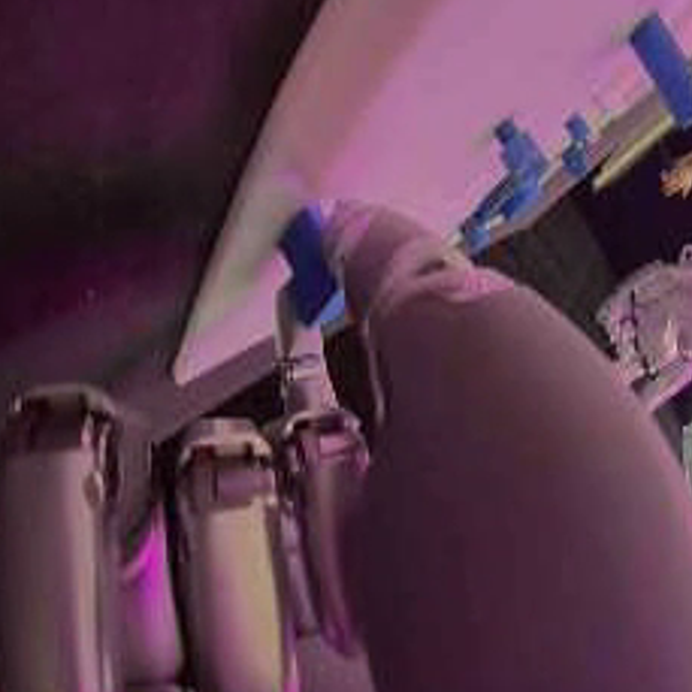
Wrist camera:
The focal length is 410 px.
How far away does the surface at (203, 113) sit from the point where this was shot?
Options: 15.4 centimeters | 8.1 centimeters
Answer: 8.1 centimeters
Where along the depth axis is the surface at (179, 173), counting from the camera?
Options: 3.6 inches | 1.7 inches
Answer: 3.6 inches
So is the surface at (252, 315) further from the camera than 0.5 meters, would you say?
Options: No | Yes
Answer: No
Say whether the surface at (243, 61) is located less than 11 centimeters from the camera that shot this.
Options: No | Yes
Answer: Yes
